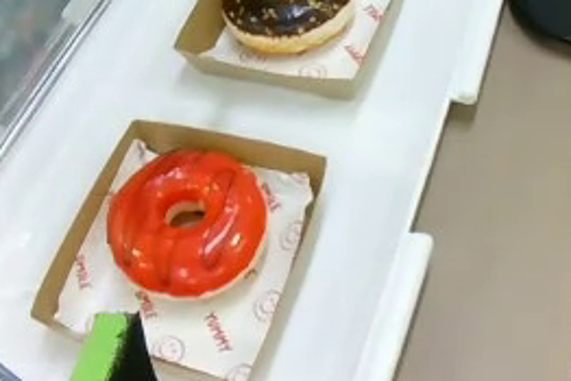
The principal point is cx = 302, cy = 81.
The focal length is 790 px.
**What are the camera-frame x, y, z coordinates of the red-glazed donut, in mm? The axes are x forward, y left, z up.**
(414, 58, -96)

